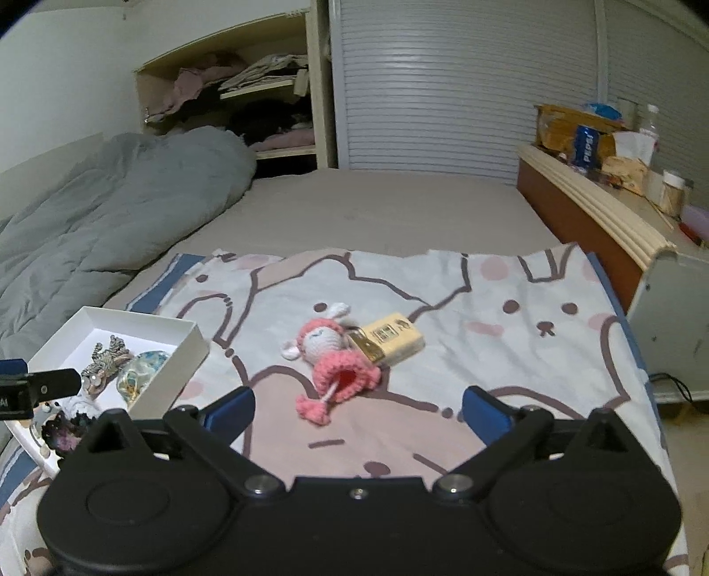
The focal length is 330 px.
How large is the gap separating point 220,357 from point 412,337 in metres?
0.238

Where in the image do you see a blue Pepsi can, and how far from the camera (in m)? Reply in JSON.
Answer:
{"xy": [586, 144], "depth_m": 0.557}

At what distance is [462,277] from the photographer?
0.476m

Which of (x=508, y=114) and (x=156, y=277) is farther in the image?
(x=508, y=114)

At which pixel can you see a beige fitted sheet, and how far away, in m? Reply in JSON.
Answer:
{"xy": [377, 208], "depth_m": 0.753}

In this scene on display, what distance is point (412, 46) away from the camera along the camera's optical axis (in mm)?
776

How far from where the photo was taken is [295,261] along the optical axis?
0.553m

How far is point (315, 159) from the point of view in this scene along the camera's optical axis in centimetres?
109.5

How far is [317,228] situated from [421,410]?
0.487 m

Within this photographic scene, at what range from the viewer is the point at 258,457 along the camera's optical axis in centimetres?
27.6

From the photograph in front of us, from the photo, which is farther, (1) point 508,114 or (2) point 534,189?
(1) point 508,114

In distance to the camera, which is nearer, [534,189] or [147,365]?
[147,365]

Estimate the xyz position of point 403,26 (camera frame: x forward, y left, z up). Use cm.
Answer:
(73.9, -12.2, 86.8)

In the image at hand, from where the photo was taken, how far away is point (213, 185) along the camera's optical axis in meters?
0.834

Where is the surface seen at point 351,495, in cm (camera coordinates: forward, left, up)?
(5.4, 0.2, -3.5)

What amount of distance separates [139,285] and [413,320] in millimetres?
552

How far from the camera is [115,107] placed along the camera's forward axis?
836mm

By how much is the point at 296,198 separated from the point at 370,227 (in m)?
0.295

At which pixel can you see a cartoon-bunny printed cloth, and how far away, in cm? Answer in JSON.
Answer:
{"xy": [443, 310], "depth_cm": 42.7}

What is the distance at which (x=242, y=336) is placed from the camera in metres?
0.412
